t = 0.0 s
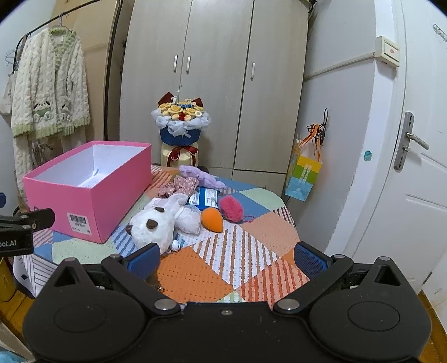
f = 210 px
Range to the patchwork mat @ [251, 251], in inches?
14.3 in
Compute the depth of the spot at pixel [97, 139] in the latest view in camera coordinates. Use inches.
46.7 in
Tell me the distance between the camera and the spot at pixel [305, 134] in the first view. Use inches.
42.0 in
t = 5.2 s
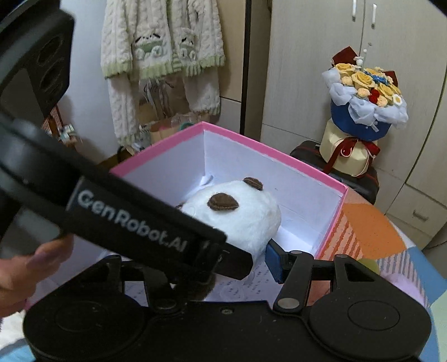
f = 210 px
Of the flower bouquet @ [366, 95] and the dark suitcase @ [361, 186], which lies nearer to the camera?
the flower bouquet
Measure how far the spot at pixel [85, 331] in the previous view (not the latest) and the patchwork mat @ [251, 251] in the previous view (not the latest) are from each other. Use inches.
13.6 in
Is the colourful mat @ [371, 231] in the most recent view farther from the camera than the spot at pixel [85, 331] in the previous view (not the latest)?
yes
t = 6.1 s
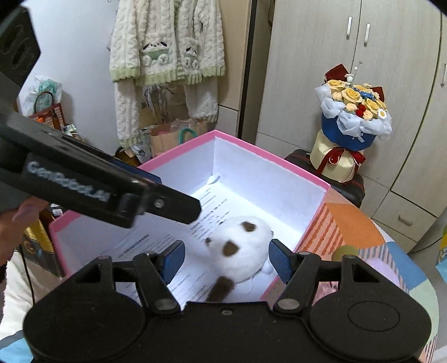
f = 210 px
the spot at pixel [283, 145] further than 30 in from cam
yes
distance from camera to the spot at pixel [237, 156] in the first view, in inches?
48.1 in
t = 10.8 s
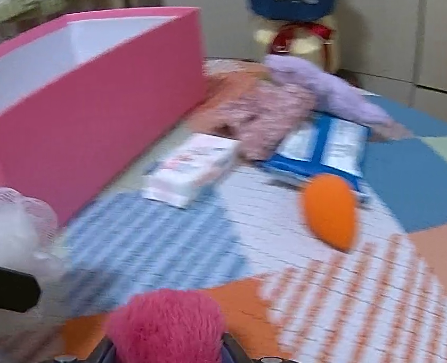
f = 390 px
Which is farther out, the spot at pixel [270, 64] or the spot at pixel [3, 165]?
the spot at pixel [270, 64]
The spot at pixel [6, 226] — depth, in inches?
6.7 in
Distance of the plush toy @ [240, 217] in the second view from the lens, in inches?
4.7 in
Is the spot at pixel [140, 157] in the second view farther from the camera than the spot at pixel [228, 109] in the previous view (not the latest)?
no
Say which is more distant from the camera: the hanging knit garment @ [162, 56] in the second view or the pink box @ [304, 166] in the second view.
the hanging knit garment
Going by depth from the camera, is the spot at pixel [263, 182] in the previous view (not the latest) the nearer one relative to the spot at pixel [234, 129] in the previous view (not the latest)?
yes
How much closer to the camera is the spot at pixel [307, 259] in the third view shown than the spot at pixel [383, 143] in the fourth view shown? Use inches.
11.7 in
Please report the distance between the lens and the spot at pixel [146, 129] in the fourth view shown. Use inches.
14.6 in
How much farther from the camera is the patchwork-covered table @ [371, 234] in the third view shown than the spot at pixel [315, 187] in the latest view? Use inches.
3.3 in
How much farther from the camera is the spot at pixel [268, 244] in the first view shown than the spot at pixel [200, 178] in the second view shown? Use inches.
2.5 in
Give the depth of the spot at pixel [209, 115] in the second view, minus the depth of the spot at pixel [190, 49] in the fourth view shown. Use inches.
27.0 in
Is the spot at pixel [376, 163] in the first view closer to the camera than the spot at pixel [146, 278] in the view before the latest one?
no
